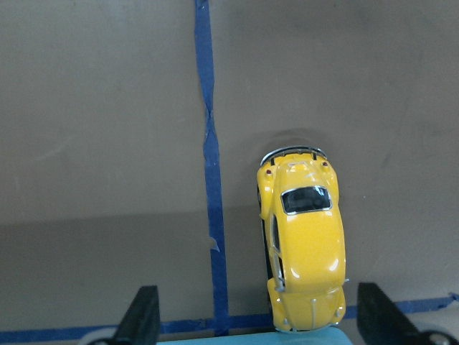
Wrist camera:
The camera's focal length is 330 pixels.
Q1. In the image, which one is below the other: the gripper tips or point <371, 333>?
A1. point <371, 333>

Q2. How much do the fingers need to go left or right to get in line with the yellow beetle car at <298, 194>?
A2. 0.026 m to the right

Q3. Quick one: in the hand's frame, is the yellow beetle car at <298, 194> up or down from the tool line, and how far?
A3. 0.042 m up

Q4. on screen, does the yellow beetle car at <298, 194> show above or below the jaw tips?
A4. above

